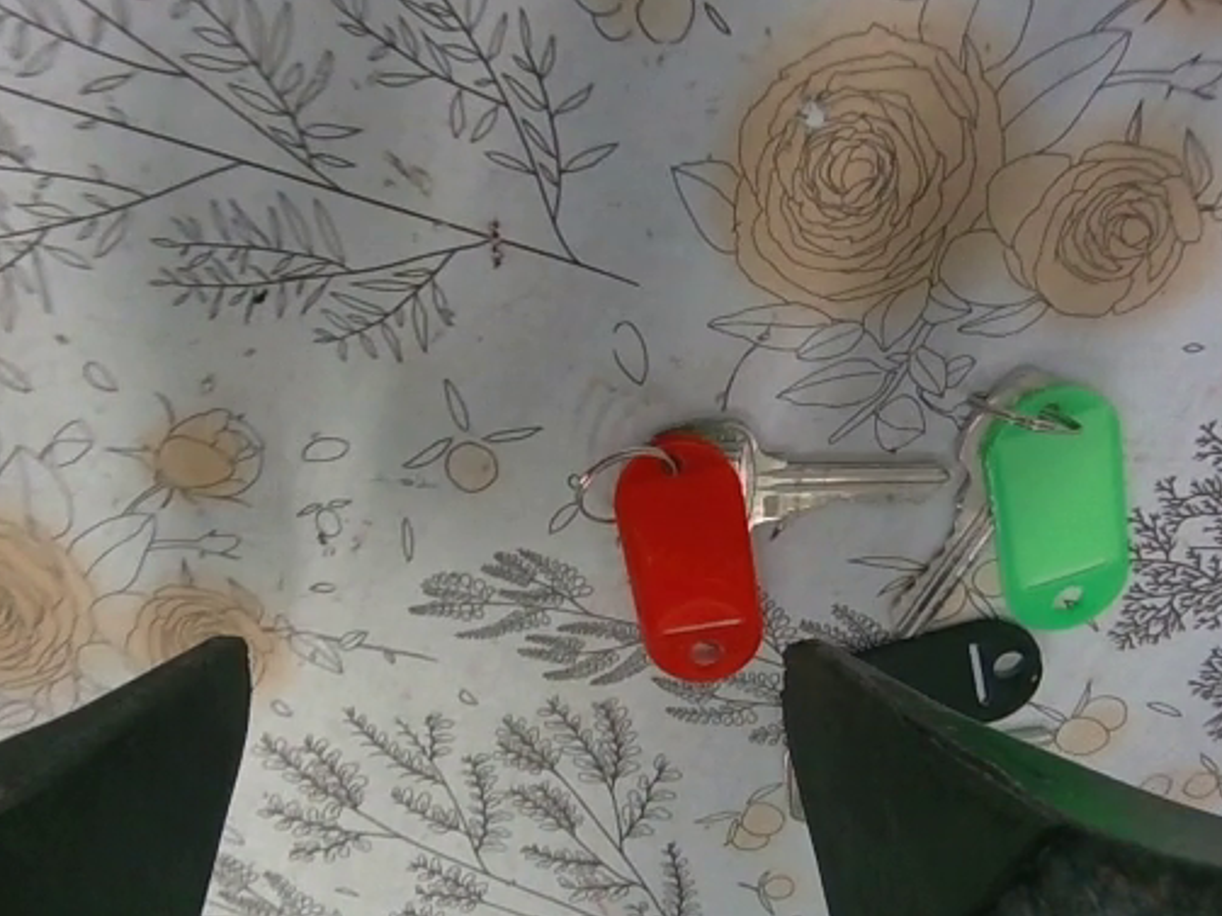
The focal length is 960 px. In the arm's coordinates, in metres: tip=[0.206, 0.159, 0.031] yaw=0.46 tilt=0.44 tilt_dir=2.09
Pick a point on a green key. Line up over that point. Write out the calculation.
Green key: at (1058, 477)
Where the gripper would land: (520, 583)
Error right in the image ≈ 0.091 m
Error up in the image ≈ 0.023 m
Image right, in the arm's axes = (cos(yaw), sin(yaw)) = (cos(0.46), sin(0.46)) = (0.896, 0.444)
Image up, in the arm's axes = (-sin(yaw), cos(yaw)) = (-0.444, 0.896)
Move = error right × image right + error up × image up = 0.091 × (0.896, 0.444) + 0.023 × (-0.444, 0.896) = (0.071, 0.061) m
New position = tip + move = (0.206, 0.159) + (0.071, 0.061) = (0.277, 0.220) m
Length of the move = √(0.071² + 0.061²) = 0.094 m
Already lined up (within 0.02 m)? 0.094 ≥ 0.02, so no
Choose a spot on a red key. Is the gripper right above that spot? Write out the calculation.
Red key: at (686, 535)
Where the gripper would land: (520, 583)
Error right in the image ≈ 0.029 m
Error up in the image ≈ 0.013 m
Image right, in the arm's axes = (cos(yaw), sin(yaw)) = (cos(0.46), sin(0.46)) = (0.896, 0.444)
Image up, in the arm's axes = (-sin(yaw), cos(yaw)) = (-0.444, 0.896)
Move = error right × image right + error up × image up = 0.029 × (0.896, 0.444) + 0.013 × (-0.444, 0.896) = (0.020, 0.025) m
New position = tip + move = (0.206, 0.159) + (0.020, 0.025) = (0.226, 0.184) m
Length of the move = √(0.020² + 0.025²) = 0.032 m
Lined up (within 0.02 m)? 0.032 ≥ 0.02, so no
